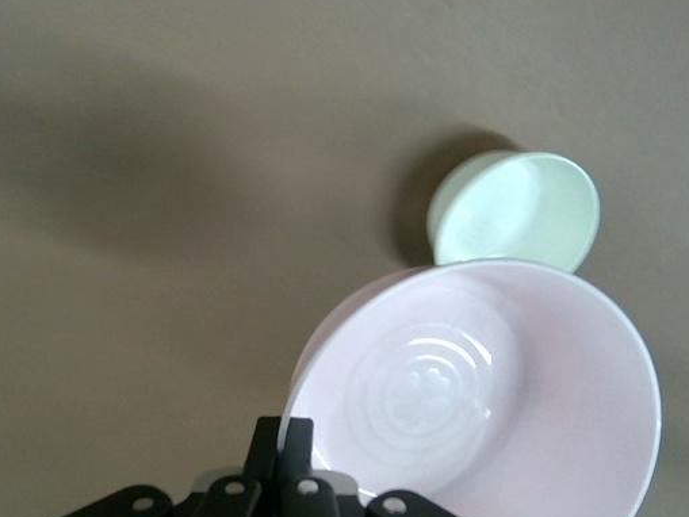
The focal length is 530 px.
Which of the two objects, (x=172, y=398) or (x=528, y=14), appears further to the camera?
(x=172, y=398)

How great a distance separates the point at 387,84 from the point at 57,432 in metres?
0.362

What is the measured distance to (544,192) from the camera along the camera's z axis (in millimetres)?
399

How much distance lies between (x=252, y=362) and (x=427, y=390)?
0.814 ft

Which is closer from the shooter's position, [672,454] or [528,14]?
[528,14]

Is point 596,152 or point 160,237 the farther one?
point 596,152

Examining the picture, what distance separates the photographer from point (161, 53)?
299 mm

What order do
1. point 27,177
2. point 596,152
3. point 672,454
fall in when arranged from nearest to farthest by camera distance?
point 27,177
point 596,152
point 672,454

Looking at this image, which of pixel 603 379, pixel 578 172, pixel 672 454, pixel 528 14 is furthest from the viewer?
pixel 672 454

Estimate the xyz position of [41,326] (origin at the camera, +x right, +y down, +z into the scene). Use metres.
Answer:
(-0.214, 0.048, 0.356)

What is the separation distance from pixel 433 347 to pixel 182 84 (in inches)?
8.74

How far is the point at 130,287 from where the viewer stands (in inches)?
14.16

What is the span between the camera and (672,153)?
42.4cm

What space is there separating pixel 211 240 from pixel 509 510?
251mm

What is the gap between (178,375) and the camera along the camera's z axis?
403 mm

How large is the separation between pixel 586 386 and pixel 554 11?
0.879 ft

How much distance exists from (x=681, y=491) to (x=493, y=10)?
2.125 ft

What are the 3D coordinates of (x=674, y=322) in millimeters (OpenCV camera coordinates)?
(318, 62, 519)

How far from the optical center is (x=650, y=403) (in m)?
0.166

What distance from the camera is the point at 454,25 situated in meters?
0.334

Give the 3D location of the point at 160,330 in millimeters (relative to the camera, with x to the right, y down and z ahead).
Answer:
(-137, 54, 382)

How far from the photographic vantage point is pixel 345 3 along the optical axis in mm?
312

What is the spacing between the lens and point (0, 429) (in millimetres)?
385
